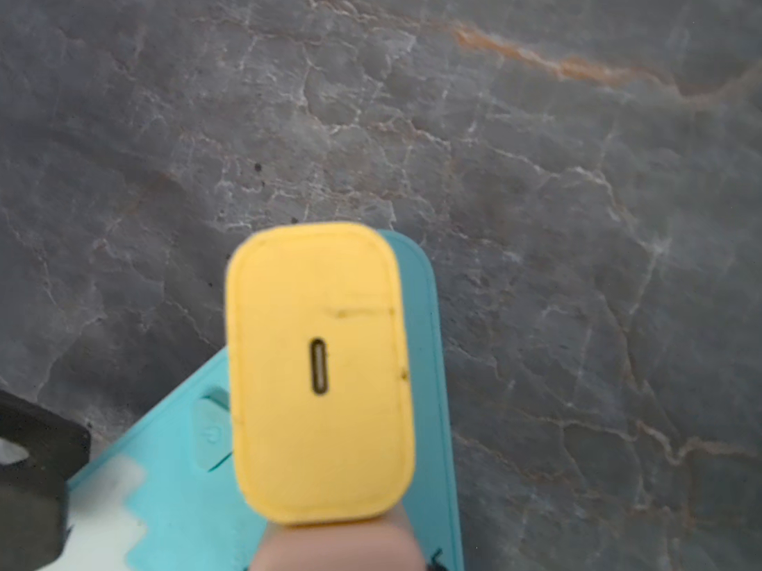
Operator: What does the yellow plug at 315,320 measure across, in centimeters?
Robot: 2.7 centimeters
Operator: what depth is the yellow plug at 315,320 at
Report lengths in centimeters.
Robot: 7.1 centimeters
